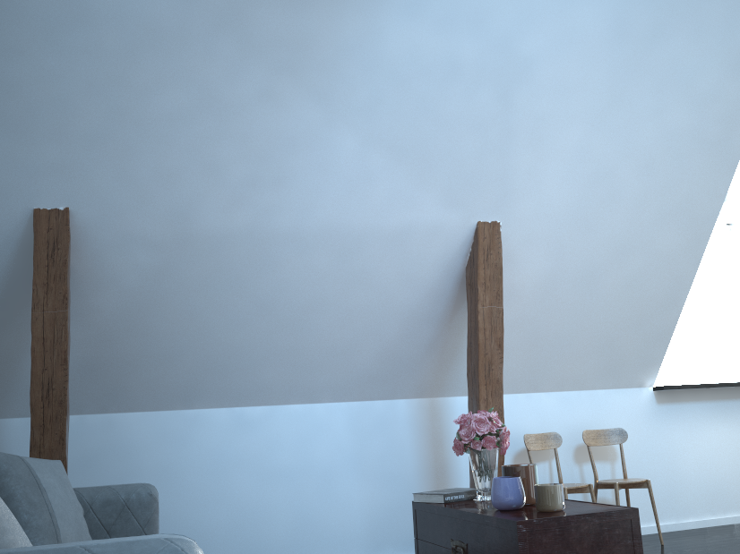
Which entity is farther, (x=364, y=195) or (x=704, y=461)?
(x=704, y=461)

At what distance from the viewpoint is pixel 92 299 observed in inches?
157

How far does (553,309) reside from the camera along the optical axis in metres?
4.80

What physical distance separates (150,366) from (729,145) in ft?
11.4

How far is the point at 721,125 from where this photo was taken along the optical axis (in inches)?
175

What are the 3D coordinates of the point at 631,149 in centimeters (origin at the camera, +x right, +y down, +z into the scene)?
(146, -71, 437)

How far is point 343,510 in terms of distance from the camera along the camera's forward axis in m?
4.61

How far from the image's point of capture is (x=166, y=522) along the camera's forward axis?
14.2ft

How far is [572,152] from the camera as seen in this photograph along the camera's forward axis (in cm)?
428

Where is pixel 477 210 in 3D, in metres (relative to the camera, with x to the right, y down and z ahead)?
(0.58, -0.36, 4.31)

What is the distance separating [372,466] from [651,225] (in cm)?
220

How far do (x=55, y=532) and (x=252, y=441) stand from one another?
5.62 feet

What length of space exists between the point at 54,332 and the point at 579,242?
2848 mm

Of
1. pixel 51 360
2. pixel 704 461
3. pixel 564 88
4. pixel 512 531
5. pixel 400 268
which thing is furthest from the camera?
pixel 704 461

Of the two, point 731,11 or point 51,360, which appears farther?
point 731,11

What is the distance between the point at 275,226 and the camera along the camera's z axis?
4054mm

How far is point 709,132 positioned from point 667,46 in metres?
0.63

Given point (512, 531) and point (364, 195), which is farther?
point (364, 195)

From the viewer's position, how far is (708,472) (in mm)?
5367

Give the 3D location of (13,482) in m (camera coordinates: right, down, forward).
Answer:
(-1.26, 0.73, 2.89)

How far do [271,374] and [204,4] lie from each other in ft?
6.65

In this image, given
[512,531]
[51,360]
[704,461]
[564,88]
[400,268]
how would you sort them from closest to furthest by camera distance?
[512,531] → [51,360] → [564,88] → [400,268] → [704,461]

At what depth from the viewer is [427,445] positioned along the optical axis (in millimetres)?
4833
